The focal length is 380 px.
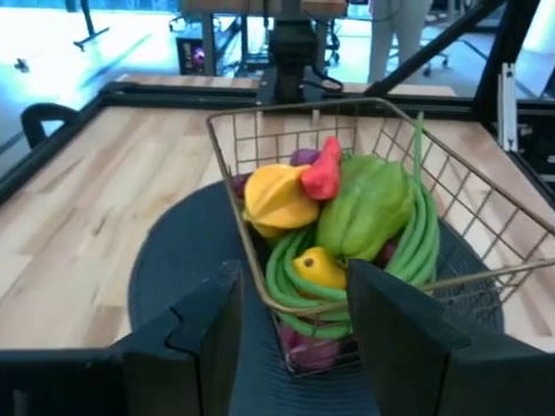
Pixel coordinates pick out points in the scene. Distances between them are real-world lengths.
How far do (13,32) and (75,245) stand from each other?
5.41 metres

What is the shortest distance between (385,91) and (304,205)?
46.0cm

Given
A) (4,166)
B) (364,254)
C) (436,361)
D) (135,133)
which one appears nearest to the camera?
(436,361)

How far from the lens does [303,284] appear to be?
0.26 m

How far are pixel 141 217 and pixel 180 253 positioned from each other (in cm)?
9.0

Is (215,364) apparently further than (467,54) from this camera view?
No

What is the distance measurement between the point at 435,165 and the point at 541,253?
19.7 centimetres

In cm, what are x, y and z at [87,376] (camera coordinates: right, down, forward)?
(-1.8, 1.6, 3.5)

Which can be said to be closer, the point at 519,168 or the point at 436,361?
the point at 436,361

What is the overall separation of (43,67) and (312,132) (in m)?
3.98

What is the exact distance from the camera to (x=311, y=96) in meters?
0.74

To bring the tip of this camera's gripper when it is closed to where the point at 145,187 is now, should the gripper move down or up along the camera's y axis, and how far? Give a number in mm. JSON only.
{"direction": "up", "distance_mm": 49}

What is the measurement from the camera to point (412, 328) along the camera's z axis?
0.07m

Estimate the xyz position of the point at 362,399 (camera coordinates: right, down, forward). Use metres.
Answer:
(0.067, 0.151, 0.297)

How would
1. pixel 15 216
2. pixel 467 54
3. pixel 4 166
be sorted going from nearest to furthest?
pixel 15 216 → pixel 4 166 → pixel 467 54

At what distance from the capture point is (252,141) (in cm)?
63.6

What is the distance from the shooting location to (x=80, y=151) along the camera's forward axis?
593 mm

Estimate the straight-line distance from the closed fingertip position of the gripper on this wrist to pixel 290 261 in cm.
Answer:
19.3

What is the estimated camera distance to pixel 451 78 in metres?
3.48

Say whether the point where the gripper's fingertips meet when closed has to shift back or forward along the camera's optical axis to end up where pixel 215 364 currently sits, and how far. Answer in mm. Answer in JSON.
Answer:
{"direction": "back", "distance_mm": 41}

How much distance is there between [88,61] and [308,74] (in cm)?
376.7

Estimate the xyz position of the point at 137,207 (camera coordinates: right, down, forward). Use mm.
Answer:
(-185, -1, 484)

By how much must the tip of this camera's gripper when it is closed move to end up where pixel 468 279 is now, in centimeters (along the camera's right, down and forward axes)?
(11.1, 2.3, 12.2)

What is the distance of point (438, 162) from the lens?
1.947 ft

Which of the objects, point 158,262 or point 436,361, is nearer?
point 436,361

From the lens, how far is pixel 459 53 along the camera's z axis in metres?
4.09

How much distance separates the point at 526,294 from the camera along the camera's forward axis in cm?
39.1
